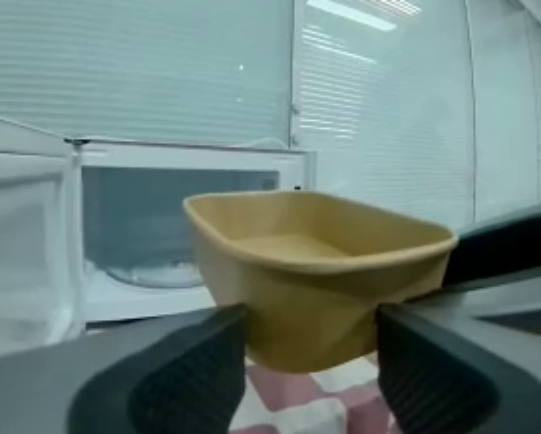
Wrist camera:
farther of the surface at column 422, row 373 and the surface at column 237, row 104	The surface at column 237, row 104.
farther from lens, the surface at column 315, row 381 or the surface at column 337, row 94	The surface at column 337, row 94.
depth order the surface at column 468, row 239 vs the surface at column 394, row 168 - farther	The surface at column 394, row 168.
